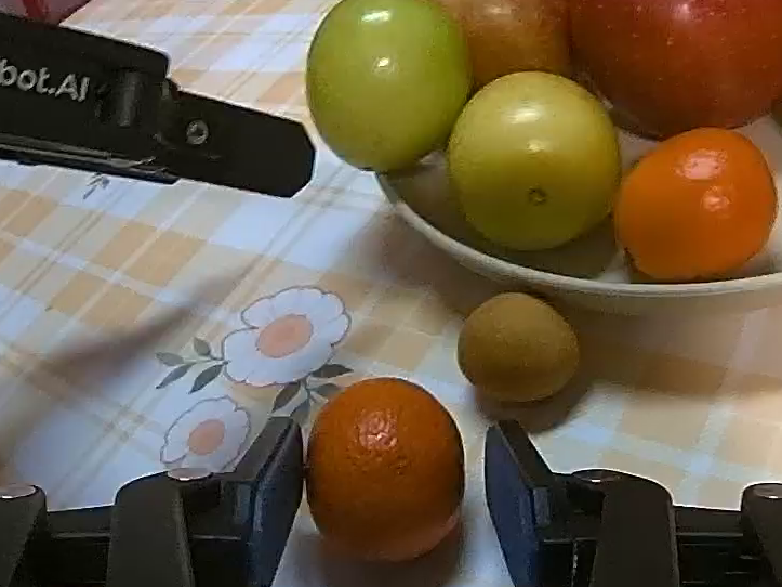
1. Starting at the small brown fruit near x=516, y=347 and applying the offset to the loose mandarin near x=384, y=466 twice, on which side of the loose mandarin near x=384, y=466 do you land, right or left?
left
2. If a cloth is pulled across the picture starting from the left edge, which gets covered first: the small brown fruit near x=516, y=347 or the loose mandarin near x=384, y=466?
the loose mandarin
